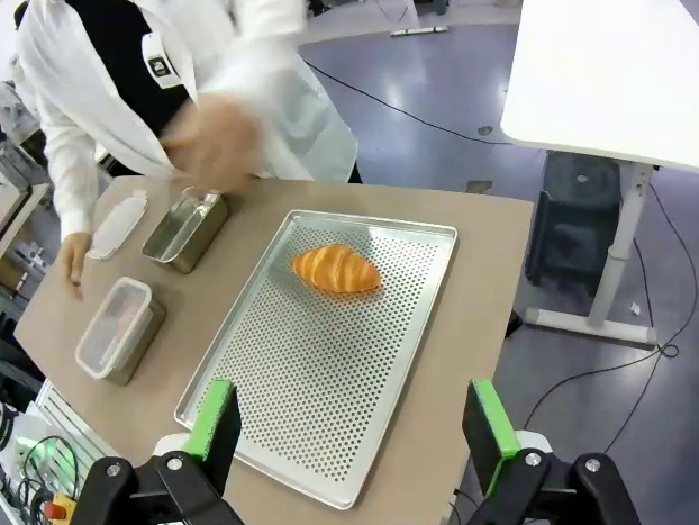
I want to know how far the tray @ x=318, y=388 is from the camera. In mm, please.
Close to 511 mm.

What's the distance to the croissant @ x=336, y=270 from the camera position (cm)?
The camera is 56.3 cm from the croissant @ x=336, y=270.

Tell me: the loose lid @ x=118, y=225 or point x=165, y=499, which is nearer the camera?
Should be point x=165, y=499.

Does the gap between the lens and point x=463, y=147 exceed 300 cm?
no

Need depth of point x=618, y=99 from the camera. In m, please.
I'd say 0.642 m.

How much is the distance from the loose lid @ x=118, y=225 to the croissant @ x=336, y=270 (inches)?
It comes to 27.4 in.

